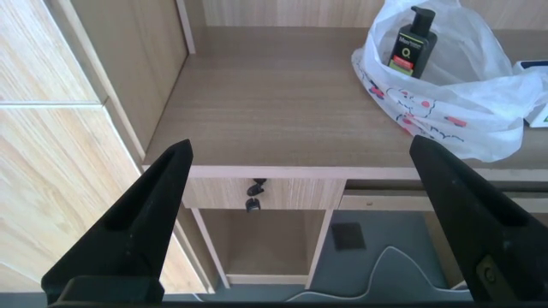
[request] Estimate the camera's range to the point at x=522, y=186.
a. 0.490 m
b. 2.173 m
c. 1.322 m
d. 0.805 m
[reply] a. 0.490 m
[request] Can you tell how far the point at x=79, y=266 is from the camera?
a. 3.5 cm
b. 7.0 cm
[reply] b. 7.0 cm
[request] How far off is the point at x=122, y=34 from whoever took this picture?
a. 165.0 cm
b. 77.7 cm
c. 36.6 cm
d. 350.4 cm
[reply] c. 36.6 cm
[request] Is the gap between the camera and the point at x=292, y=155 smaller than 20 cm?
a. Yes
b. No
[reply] b. No
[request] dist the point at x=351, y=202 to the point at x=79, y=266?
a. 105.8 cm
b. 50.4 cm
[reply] b. 50.4 cm
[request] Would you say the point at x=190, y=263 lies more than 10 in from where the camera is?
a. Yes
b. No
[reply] a. Yes
